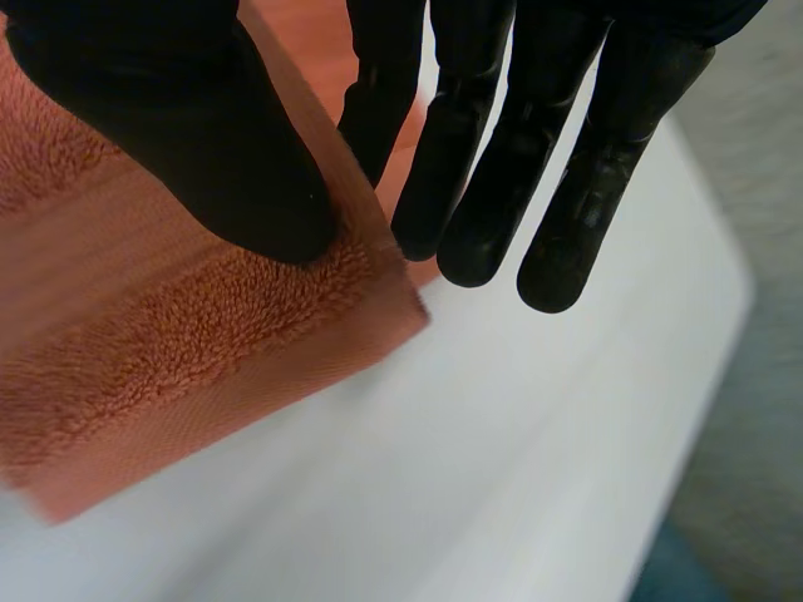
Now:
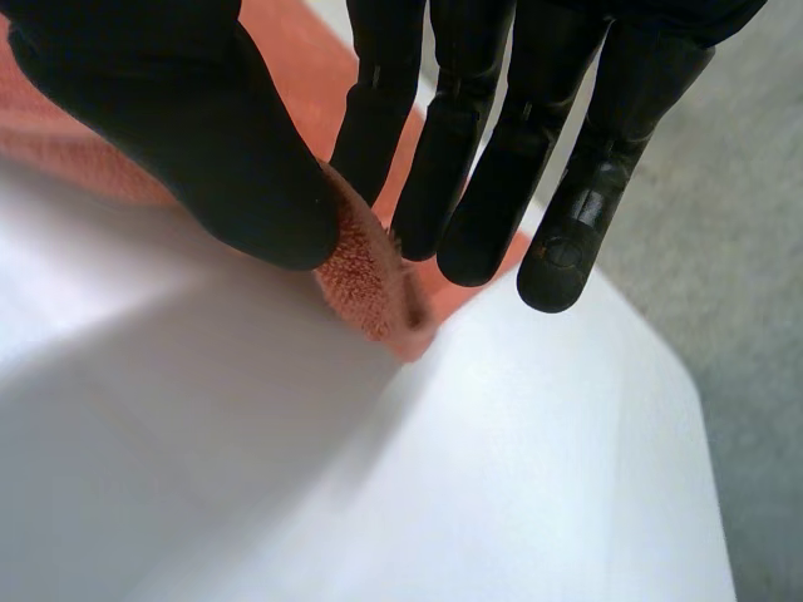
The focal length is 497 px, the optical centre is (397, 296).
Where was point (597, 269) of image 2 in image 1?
[690, 160]
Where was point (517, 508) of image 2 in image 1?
[509, 323]
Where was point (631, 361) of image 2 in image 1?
[683, 253]
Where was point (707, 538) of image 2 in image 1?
[687, 406]
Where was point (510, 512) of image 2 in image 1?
[502, 324]
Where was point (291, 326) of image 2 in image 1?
hidden
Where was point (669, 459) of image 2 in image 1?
[680, 340]
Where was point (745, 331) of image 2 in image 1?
out of view
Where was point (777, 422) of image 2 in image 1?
out of view
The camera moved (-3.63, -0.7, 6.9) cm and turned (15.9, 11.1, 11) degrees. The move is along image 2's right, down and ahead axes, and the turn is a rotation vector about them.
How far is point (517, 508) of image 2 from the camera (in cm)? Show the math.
In image 1: (509, 323)
Lens distortion: small
Without the rotation = (509, 323) rotated by (-15.9, -11.1, -11) degrees = (431, 450)
Disparity in x = 431 - 517 = -86 px
Pixels from centre = 431 - 397 = 34 px
Depth = (focal length * move right - pixels from centre * move ahead) / disparity = (497 * (-3.63) - 34 * 6.9) / (-86) = (-1804.11 - 234.6) / (-86) = -2038.71 / (-86) = 23.7 cm
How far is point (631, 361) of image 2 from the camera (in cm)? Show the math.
In image 1: (683, 253)
Lens distortion: small
Without the rotation = (683, 253) rotated by (-15.9, -11.1, -11) degrees = (567, 348)
Disparity in x = 567 - 631 = -64 px
Pixels from centre = 567 - 397 = 170 px
Depth = (focal length * move right - pixels from centre * move ahead) / disparity = (497 * (-3.63) - 170 * 6.9) / (-64) = (-1804.11 - 1173) / (-64) = -2977.11 / (-64) = 46.5 cm
